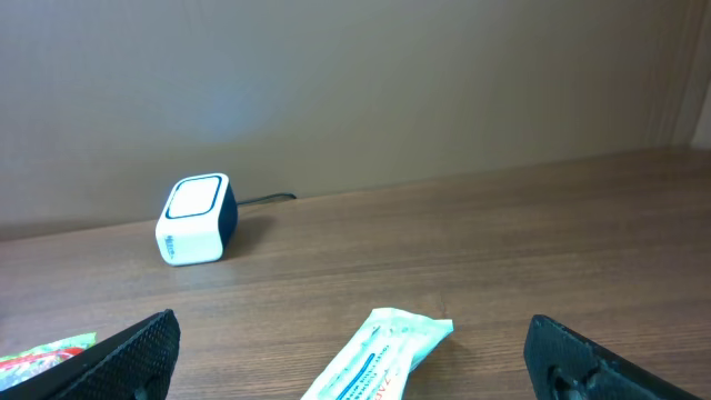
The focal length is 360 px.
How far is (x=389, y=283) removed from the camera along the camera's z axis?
39.1cm

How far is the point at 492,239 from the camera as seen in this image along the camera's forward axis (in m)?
0.438

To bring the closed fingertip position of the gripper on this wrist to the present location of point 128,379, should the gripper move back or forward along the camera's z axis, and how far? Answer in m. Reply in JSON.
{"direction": "back", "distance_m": 0.020}

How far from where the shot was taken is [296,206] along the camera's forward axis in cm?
61.5

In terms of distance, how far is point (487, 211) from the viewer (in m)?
0.498

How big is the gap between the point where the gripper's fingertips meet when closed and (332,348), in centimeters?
25.0

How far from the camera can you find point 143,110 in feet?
1.896

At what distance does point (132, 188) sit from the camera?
641mm

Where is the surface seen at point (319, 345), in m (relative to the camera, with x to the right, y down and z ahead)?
(-0.030, 0.134, 0.329)

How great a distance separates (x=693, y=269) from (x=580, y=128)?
1.003 feet

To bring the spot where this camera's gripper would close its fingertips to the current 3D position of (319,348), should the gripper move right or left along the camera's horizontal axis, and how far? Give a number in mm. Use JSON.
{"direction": "left", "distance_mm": 30}

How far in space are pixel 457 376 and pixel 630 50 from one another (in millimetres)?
548

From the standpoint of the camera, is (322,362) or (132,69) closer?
(322,362)

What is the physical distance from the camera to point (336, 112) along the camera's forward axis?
57.6 cm

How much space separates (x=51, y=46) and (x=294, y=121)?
1.231 feet

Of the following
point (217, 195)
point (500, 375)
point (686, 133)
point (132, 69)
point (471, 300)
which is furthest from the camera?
point (686, 133)

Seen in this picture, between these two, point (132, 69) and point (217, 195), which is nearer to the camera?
point (217, 195)

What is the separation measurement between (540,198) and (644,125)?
0.249 m

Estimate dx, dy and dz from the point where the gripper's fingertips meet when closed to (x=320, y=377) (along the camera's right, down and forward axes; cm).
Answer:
(-2.4, 10.2, 18.0)

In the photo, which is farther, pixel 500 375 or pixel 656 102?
pixel 656 102

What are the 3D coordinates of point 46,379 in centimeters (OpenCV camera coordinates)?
(-5.1, 3.0, 6.0)

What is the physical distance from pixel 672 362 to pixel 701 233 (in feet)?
0.685

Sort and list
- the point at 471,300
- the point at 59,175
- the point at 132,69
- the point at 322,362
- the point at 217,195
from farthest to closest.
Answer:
the point at 59,175 → the point at 132,69 → the point at 217,195 → the point at 471,300 → the point at 322,362

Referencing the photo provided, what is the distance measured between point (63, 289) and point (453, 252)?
522 mm

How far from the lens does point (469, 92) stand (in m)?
0.559

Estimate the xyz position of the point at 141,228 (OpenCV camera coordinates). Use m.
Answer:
(-0.373, 0.053, 0.634)

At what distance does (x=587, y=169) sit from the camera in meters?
0.567
